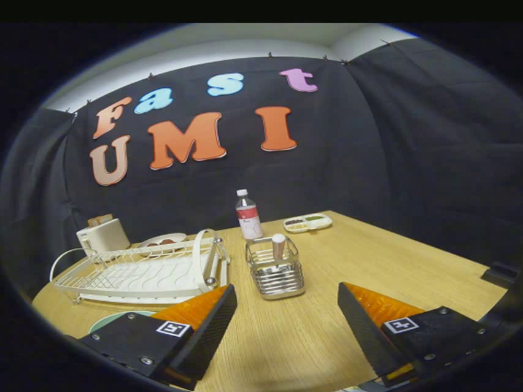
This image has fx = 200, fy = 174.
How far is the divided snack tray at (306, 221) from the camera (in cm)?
67.9
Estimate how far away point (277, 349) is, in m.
0.20
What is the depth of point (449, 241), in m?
0.65
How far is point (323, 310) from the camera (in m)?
0.27
